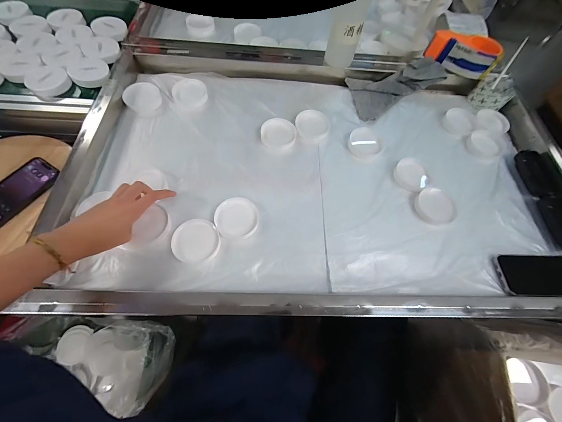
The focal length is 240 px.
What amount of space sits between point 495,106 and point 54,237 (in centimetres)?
92.2

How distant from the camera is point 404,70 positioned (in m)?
0.590

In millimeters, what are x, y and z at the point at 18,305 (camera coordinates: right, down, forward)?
(-353, 127, 320)

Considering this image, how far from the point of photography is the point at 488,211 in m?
0.478

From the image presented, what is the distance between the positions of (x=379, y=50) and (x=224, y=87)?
0.463 meters

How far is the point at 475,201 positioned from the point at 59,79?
0.910 meters

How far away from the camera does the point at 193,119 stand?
0.537 meters

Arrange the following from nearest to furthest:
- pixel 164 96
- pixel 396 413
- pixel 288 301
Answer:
pixel 288 301, pixel 396 413, pixel 164 96

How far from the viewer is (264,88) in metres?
0.589

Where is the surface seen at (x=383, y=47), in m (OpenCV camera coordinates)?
(0.296, -0.469, 0.686)

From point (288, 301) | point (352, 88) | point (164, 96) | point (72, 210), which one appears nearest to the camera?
point (288, 301)

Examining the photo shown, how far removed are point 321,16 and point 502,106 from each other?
1.712 feet

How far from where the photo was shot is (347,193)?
486mm

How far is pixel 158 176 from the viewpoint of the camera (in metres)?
0.463

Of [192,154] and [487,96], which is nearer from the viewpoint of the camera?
[192,154]

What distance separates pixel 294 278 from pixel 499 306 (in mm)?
328

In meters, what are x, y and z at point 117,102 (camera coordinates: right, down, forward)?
(-0.361, -0.238, 0.525)

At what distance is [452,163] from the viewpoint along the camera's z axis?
525 mm

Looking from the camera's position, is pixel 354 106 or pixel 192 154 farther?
pixel 354 106

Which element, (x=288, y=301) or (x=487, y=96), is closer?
(x=288, y=301)

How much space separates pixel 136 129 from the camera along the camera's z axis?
510 millimetres

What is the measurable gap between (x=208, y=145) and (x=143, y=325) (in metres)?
0.510

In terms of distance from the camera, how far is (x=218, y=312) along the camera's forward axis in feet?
1.110
